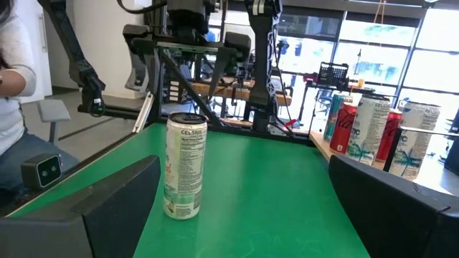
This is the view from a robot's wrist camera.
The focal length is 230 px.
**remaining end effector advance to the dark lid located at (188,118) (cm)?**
22.3 centimetres

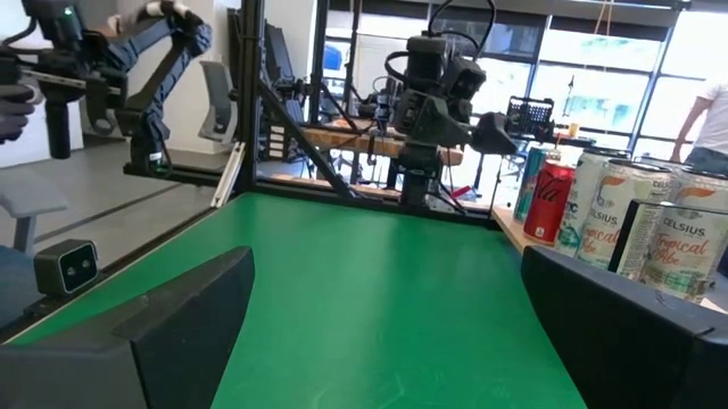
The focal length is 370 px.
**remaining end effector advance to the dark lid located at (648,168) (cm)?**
31.3 centimetres

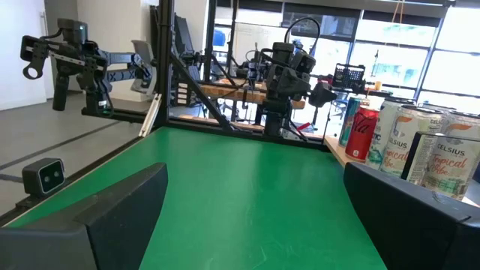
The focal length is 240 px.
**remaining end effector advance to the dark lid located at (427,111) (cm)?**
31.4 centimetres

